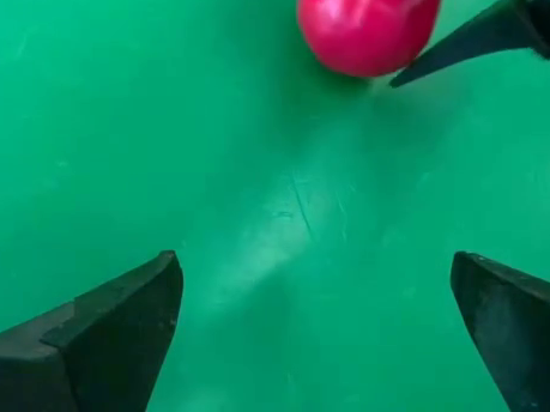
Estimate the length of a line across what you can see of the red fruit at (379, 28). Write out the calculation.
True size ≈ 6.0 cm
Edge pixels: (302, 28), (431, 28)
Apparent size = 431 - 302 = 129 px
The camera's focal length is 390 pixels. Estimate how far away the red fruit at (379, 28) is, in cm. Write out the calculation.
Distance = focal length · true size / apparent size = 390 · 6.0 / 129 = 18.1 cm
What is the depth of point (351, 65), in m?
0.183
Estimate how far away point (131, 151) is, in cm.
17.9
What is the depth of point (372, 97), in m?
0.223
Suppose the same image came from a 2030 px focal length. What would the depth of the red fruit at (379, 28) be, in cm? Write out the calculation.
Distance = focal length · true size / apparent size = 2030 · 6.0 / 129 = 94.4 cm
